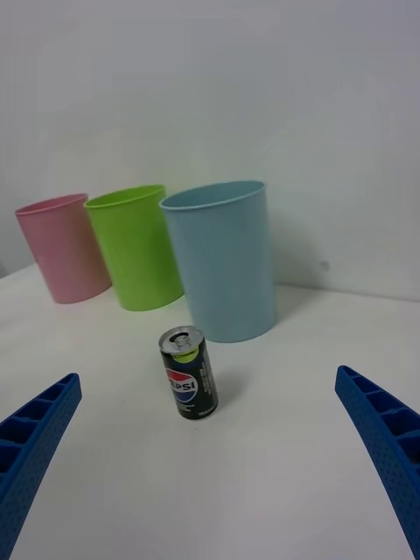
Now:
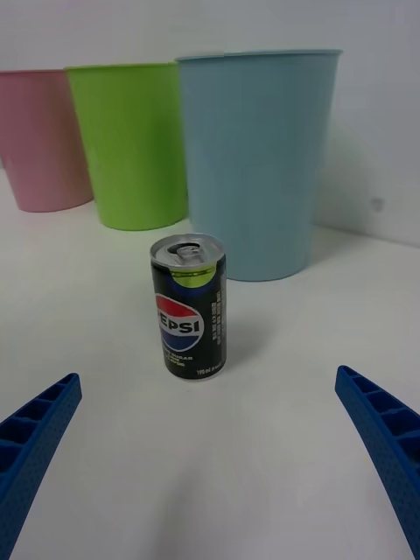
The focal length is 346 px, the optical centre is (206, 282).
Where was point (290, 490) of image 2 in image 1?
[258, 478]
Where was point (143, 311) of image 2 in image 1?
[160, 375]
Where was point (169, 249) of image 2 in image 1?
[170, 339]
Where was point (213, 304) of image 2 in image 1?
[201, 370]
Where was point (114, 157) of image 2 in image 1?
[125, 261]
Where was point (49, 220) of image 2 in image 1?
[80, 308]
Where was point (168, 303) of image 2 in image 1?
[173, 373]
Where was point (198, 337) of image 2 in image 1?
[195, 391]
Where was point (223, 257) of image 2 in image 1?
[202, 340]
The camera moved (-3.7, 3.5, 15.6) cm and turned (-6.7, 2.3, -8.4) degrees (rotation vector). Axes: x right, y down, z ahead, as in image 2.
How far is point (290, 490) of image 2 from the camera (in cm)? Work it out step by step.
In image 1: (258, 478)
Lens distortion: small
With the camera's turn undone = (258, 478) rotated by (6.7, -2.3, 8.4) degrees = (217, 431)
Disparity in x = 217 - 290 = -73 px
Pixels from centre = 217 - 206 = 11 px
Depth = (focal length × move right - pixels from centre × move ahead) / disparity = (346 × (-3.7) - 11 × 15.6) / (-73) = (-1280.2 - 171.6) / (-73) = -1451.8 / (-73) = 19.9 cm
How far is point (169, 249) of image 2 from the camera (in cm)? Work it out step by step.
In image 1: (170, 339)
Lens distortion: small
With the camera's turn undone = (170, 339) rotated by (6.7, -2.3, 8.4) degrees = (151, 292)
Disparity in y = 292 - 249 = 43 px
Pixels from centre = 292 - 282 = 10 px
Depth = (focal length × move down - pixels from centre × move ahead) / disparity = (346 × 3.5 - 10 × 15.6) / 43 = (1211 - 156) / 43 = 1055 / 43 = 24.5 cm
